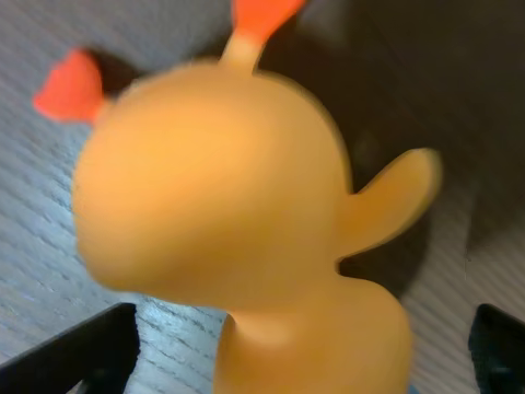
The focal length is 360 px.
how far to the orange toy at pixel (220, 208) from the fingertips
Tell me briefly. 46 millimeters in a straight line.
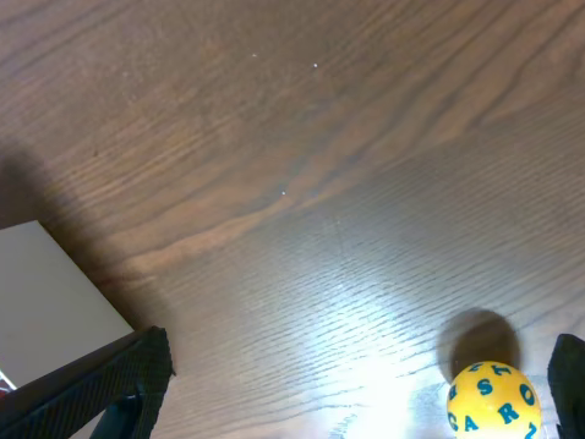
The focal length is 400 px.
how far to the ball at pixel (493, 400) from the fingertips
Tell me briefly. 218 millimeters in a straight line.
